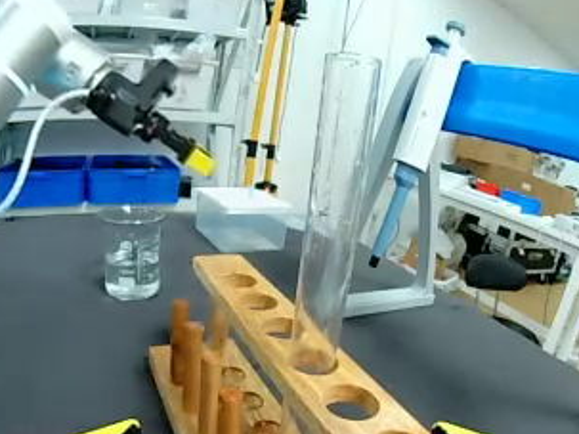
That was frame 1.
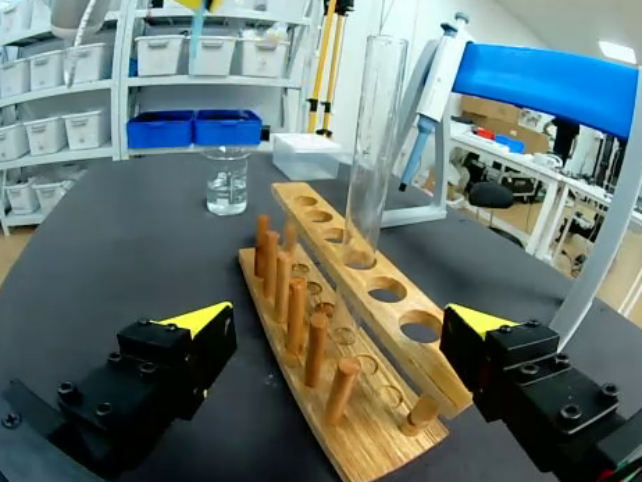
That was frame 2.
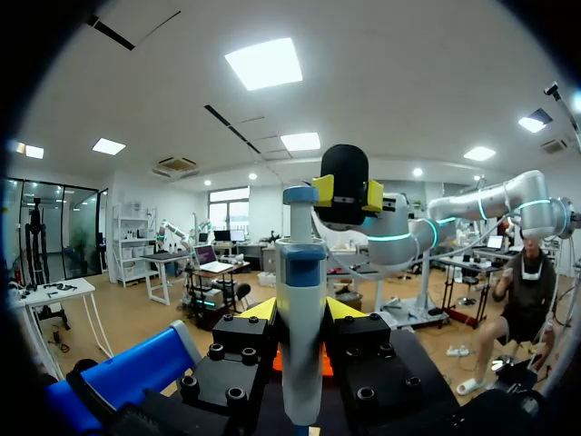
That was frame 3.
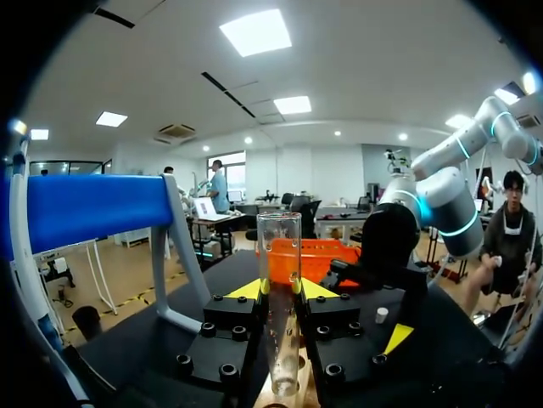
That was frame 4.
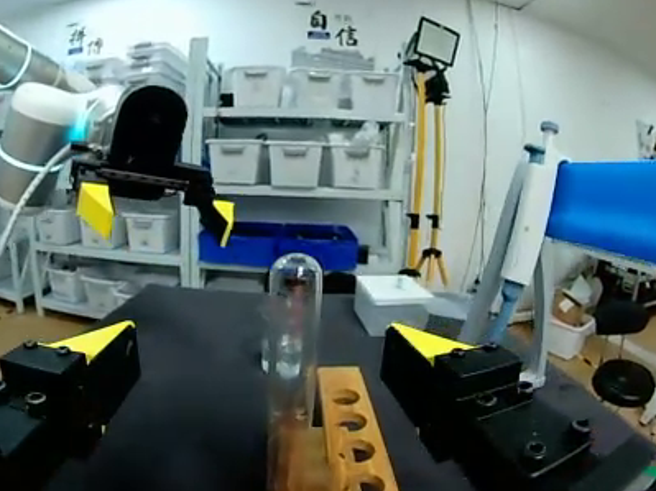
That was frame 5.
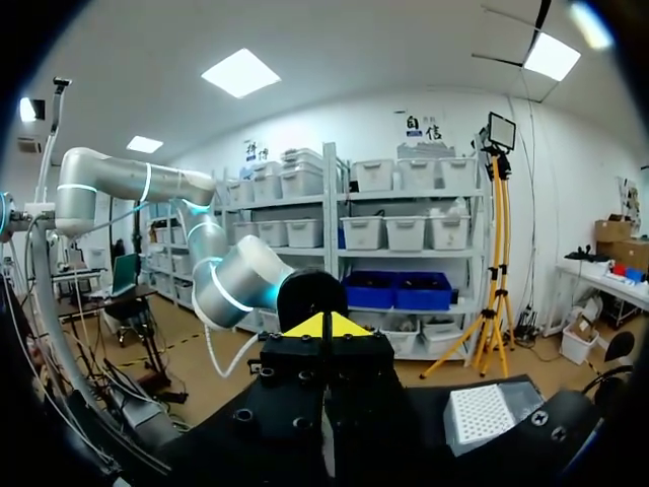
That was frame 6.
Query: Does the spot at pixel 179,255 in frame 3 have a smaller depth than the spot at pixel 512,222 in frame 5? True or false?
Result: False
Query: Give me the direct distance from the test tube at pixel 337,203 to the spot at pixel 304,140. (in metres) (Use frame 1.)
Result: 2.56 m
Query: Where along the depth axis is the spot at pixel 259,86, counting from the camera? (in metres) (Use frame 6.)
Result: 1.74 m
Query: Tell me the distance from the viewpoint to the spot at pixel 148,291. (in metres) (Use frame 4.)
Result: 1.48 m
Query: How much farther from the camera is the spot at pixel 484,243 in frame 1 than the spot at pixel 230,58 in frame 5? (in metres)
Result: 0.86 m
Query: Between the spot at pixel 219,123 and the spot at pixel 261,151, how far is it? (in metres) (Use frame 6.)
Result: 0.87 m
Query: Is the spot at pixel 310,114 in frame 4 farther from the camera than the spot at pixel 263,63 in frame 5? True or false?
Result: True
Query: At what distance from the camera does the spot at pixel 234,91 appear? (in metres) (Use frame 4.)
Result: 2.26 m
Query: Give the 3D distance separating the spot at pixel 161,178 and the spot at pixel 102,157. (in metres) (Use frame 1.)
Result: 0.60 m
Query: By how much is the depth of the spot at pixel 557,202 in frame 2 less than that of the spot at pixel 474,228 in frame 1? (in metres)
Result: 1.78 m
